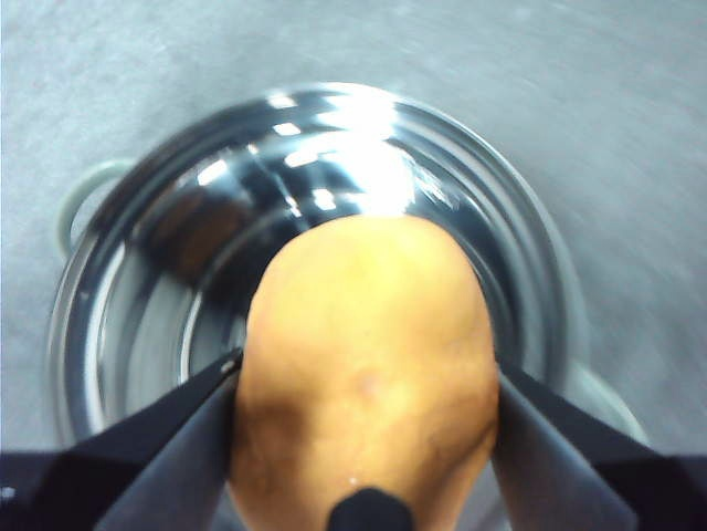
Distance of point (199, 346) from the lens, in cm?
The camera is 31.2 cm from point (199, 346).

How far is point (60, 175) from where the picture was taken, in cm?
It's roughly 44.0 cm from the lens.

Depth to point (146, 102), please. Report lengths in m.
Roughly 0.454 m.

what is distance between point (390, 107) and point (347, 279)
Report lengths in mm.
Straight line: 173 mm.

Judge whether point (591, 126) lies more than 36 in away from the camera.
No

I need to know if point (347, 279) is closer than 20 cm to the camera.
Yes

